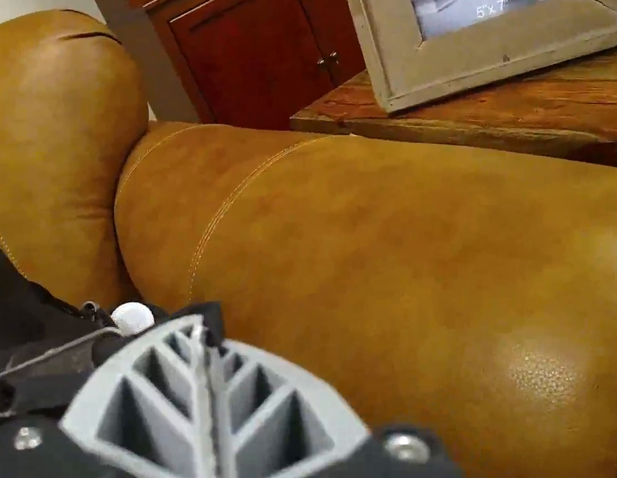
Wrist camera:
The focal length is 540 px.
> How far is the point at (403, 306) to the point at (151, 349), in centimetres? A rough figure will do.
21cm
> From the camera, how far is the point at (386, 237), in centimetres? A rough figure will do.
34cm
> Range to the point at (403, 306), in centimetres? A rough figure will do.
30cm
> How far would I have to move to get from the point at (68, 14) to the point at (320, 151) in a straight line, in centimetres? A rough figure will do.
53cm
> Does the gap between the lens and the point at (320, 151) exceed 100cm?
no
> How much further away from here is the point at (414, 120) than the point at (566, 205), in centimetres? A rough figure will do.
31cm
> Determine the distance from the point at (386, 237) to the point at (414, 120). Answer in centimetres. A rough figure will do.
30cm
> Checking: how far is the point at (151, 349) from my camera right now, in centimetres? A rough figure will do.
10cm
